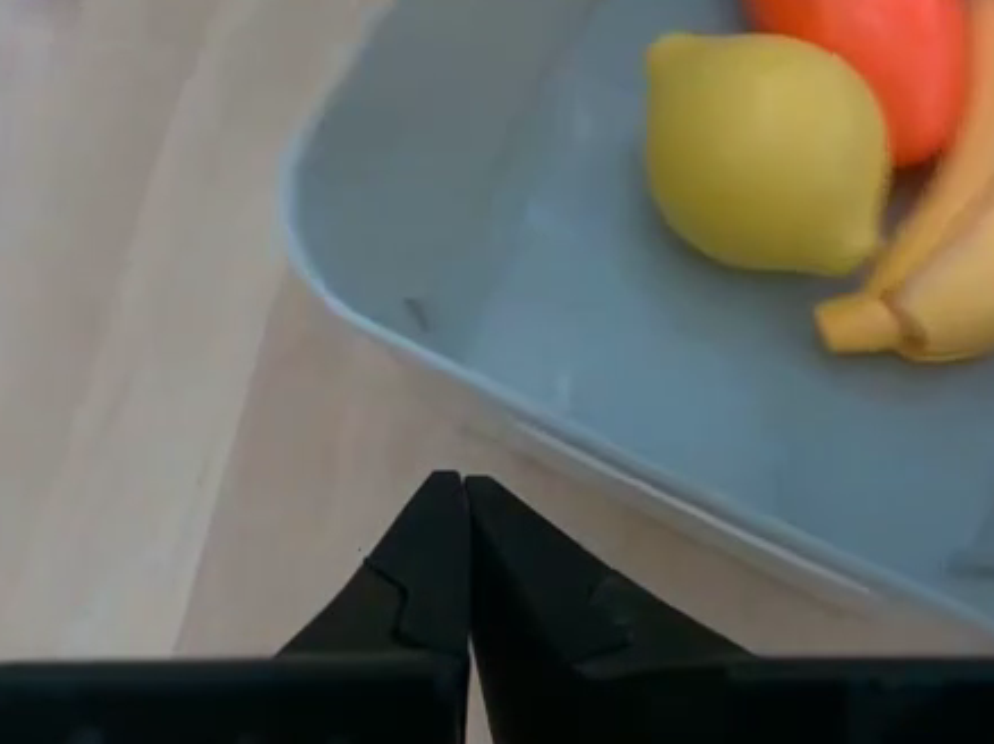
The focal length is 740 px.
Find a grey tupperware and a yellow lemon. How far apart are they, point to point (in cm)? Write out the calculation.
Grey tupperware: at (924, 479), depth ≈ 14.7 cm
Yellow lemon: at (768, 159), depth ≈ 13.5 cm
Difference in the image plane ≈ 7.2 cm
Depth difference = 14.7 − 13.5 = 1.2 cm
Distance = √(difference in the image plane² + depth difference²) = √(7.2² + 1.2²) = 7.3 cm
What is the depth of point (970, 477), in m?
0.146
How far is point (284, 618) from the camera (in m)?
0.166
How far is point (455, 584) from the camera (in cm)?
7.2
